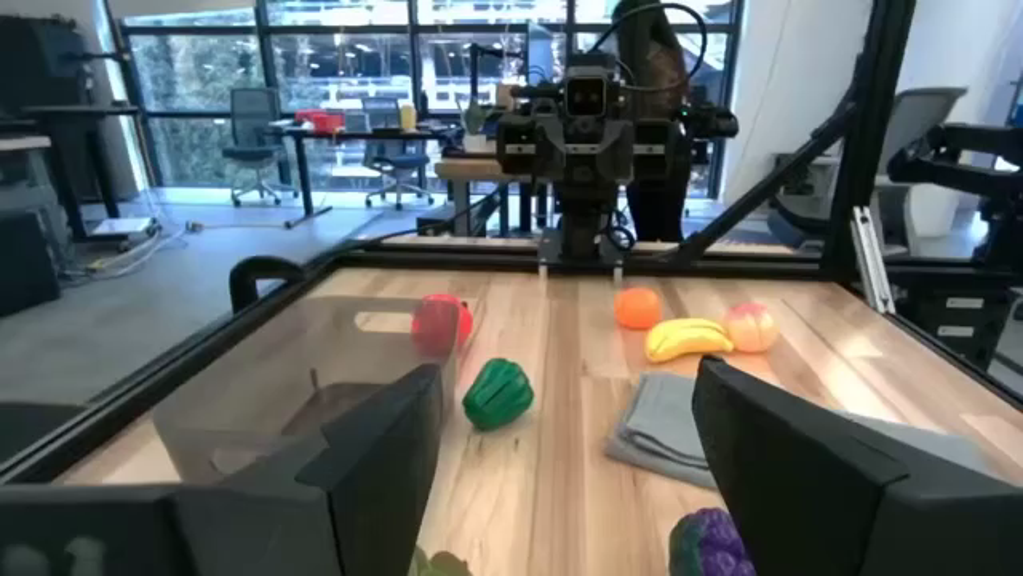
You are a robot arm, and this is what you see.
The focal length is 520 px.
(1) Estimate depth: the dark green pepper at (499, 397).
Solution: 38.9 cm
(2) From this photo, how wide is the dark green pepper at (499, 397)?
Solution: 5.3 cm
